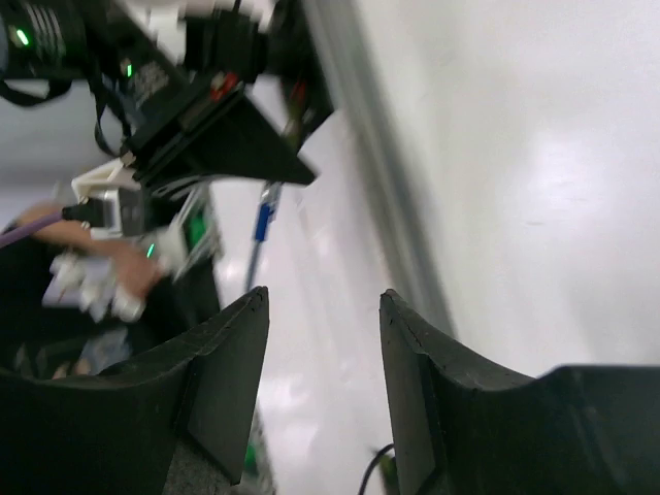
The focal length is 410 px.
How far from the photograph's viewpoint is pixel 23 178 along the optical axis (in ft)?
8.012

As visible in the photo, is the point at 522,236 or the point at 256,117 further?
the point at 522,236

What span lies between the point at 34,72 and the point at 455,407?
315 mm

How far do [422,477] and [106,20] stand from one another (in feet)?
1.078

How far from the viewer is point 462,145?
1.150 ft

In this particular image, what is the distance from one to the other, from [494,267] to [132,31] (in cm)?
32.6

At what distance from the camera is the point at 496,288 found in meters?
0.340

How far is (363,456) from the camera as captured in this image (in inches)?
20.65

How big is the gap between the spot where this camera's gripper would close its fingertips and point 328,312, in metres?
0.413

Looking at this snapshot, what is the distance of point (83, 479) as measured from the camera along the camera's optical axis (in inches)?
1.91

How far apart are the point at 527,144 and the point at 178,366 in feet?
0.991

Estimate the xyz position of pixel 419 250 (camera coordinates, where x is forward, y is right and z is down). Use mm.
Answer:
(409, 81, 5)

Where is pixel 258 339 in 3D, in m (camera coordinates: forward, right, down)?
(0.132, -0.026, 0.031)

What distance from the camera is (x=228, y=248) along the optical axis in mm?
859

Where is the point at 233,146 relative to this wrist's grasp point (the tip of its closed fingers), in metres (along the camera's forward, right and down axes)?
(0.142, -0.070, -0.090)

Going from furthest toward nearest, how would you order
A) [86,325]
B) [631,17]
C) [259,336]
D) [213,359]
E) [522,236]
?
[86,325], [522,236], [631,17], [259,336], [213,359]

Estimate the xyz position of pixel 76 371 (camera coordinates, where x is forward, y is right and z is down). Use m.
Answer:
(0.958, -0.628, 0.304)

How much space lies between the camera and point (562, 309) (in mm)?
296

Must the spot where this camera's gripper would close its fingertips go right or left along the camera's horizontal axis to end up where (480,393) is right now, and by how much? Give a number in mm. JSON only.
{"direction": "right", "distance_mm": 21}

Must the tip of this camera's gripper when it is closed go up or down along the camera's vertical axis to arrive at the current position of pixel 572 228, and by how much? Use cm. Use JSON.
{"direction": "up", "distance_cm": 3.1}

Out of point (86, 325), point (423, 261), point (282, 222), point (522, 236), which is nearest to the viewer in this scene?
point (522, 236)

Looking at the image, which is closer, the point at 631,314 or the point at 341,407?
the point at 631,314

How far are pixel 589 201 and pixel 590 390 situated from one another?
0.938ft

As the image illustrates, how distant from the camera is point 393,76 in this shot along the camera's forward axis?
1.341ft

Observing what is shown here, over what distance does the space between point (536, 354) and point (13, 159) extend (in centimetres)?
298.2

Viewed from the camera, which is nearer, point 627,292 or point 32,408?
point 32,408

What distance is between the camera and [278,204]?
64.0cm
